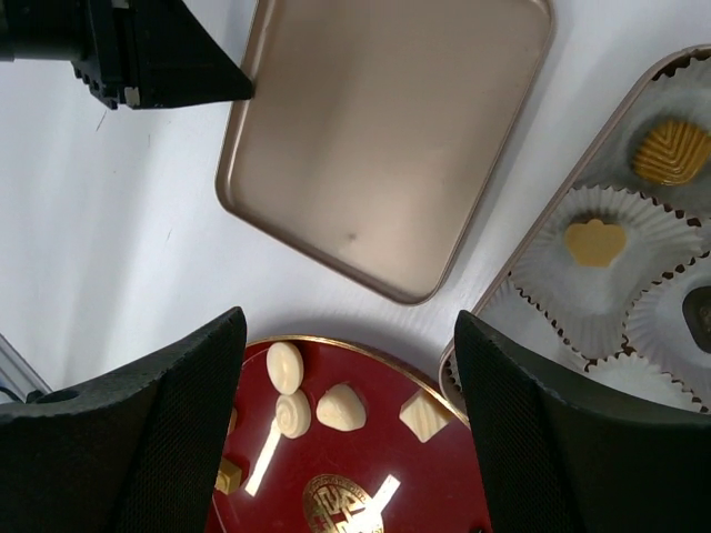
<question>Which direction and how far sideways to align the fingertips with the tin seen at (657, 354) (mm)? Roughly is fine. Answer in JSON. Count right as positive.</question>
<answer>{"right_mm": 143}</answer>
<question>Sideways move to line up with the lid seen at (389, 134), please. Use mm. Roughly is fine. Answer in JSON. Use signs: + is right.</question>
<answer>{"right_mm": 22}</answer>
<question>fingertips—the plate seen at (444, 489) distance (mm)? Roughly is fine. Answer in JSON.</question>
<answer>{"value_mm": 195}</answer>
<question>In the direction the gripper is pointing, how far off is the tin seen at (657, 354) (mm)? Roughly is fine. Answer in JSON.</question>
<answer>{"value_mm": 16}</answer>
